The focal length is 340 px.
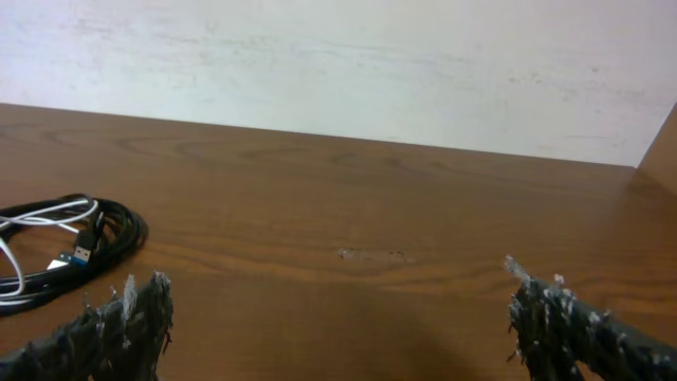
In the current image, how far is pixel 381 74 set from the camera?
0.563 metres

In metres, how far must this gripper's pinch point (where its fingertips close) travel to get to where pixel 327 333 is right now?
0.198

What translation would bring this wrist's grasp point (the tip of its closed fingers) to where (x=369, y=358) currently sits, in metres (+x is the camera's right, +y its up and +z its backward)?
(0.026, -0.094, -0.166)

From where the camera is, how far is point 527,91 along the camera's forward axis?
567 millimetres

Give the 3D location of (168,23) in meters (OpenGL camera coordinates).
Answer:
(-0.262, 0.260, -0.536)

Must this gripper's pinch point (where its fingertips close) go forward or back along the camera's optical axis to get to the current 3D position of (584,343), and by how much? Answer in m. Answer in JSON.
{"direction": "back", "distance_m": 0.029}

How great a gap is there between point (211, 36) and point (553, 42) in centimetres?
53.7

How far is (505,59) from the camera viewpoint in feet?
1.783

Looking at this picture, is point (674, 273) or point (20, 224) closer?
point (20, 224)

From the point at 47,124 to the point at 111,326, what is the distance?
65.3cm

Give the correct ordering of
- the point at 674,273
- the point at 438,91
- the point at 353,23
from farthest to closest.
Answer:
1. the point at 438,91
2. the point at 353,23
3. the point at 674,273

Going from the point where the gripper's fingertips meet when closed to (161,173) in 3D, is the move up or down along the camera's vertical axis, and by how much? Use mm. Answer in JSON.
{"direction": "up", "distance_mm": 56}

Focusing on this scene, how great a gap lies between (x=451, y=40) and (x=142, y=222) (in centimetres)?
50.0

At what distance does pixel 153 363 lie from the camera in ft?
0.296

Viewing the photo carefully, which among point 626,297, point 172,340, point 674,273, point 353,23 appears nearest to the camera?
point 172,340

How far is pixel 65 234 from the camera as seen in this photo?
344 mm

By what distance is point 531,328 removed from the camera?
0.082 meters

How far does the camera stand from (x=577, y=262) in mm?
376

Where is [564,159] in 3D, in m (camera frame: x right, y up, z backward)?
(0.419, 0.054, -0.623)

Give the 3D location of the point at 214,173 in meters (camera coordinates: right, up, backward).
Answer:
(-0.166, 0.022, -0.470)

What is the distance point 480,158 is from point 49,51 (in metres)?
0.747

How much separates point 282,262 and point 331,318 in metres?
0.078

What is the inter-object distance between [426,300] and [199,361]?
19.6 cm

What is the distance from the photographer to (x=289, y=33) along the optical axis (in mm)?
536

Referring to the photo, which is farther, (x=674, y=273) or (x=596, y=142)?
(x=596, y=142)

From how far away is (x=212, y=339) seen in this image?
0.263 metres

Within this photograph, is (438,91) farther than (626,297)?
Yes
